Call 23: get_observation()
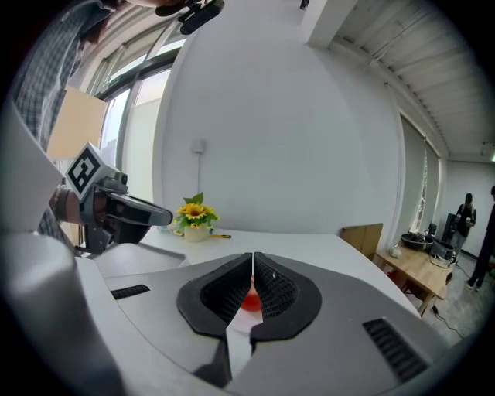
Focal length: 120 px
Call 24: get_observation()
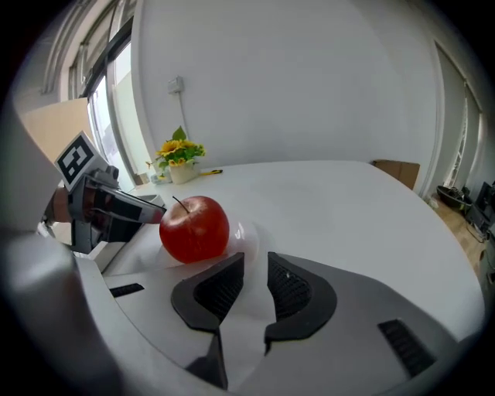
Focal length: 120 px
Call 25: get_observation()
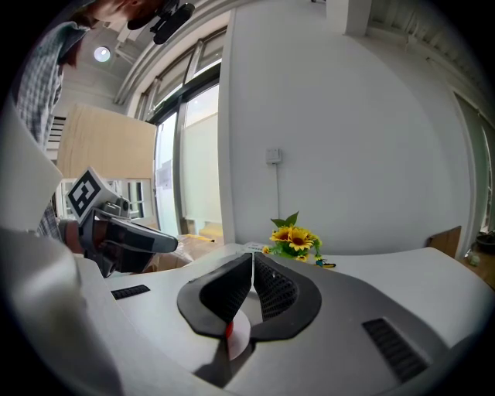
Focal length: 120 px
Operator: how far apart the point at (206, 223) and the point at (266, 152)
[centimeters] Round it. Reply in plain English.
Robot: Between the point at (206, 223) and the point at (266, 152), the distance is 118cm.
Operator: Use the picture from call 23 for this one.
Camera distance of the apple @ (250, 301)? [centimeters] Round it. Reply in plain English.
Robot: The range from the camera to the apple @ (250, 301) is 19cm.
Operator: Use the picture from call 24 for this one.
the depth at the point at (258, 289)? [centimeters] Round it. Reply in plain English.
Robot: The depth of the point at (258, 289) is 10cm.
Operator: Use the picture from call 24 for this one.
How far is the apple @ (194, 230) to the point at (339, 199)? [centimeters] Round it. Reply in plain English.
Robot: distance from the apple @ (194, 230) to the point at (339, 199) is roughly 25cm
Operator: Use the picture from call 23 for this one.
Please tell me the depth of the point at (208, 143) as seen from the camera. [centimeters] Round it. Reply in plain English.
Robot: The point at (208, 143) has a depth from the camera of 68cm.
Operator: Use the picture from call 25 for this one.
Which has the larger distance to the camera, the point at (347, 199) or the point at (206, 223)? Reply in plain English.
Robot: Between the point at (347, 199) and the point at (206, 223), the more distant from the lens is the point at (206, 223).
